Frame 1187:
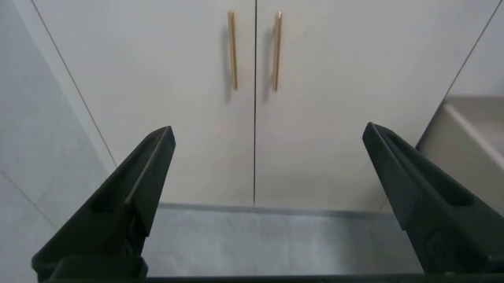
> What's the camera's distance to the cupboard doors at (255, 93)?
approximately 58.0 centimetres
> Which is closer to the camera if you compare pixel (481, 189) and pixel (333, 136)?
pixel (481, 189)
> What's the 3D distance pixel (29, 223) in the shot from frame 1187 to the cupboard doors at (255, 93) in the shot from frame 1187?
approximately 54.8 centimetres
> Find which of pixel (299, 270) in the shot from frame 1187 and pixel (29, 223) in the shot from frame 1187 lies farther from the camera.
pixel (299, 270) in the shot from frame 1187
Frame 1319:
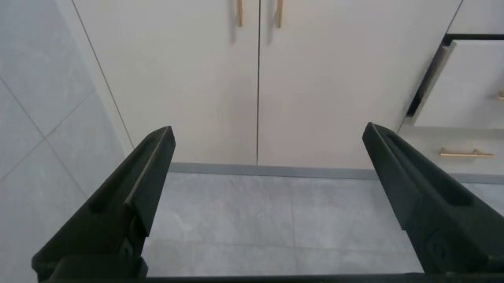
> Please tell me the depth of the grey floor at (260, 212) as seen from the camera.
approximately 90.8 centimetres
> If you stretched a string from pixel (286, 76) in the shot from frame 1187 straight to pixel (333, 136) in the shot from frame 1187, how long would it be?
approximately 21.5 centimetres
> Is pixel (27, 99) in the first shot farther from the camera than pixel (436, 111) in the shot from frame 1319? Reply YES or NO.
NO
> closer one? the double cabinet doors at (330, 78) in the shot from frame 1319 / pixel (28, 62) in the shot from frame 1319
pixel (28, 62) in the shot from frame 1319
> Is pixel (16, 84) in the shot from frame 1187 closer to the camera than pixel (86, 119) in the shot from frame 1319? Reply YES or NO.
YES
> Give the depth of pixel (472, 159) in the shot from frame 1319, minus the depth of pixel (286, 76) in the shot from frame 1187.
31.6 centimetres
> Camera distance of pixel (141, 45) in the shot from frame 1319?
approximately 61.9 centimetres
